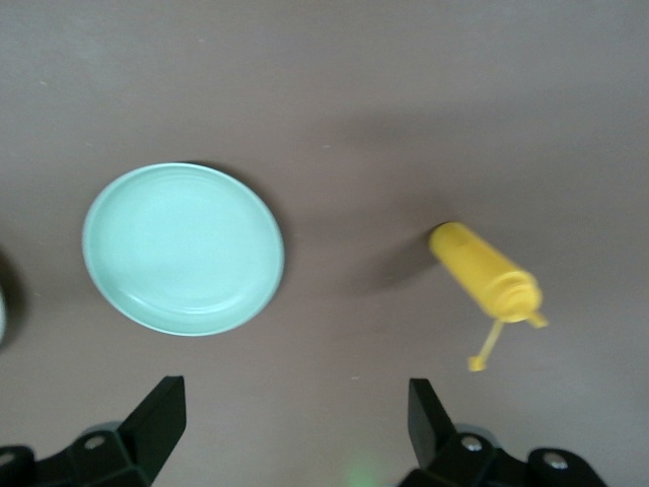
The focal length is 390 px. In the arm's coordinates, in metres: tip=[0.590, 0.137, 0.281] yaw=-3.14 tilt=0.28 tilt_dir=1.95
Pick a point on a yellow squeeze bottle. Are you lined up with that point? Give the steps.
Yellow squeeze bottle: pixel (505, 291)
Going straight down, the gripper lands at: (286, 204)
Error right in the image ~ 0.180 m
Error up in the image ~ -0.044 m
Image right, in the arm's axes = (cos(yaw), sin(yaw)) = (cos(-3.14), sin(-3.14)) = (-1.000, -0.002)
Image up, in the arm's axes = (-sin(yaw), cos(yaw)) = (0.002, -1.000)
Move = error right * image right + error up * image up = 0.180 * (-1.000, -0.002) + (-0.044) * (0.002, -1.000) = (-0.180, 0.044) m
Goal = tip + move = (0.590, 0.137) + (-0.180, 0.044) = (0.410, 0.181) m
Distance to move = sqrt((-0.180)**2 + 0.044**2) = 0.185 m
Lined up (within 0.02 m)? 0.185 >= 0.02, so no
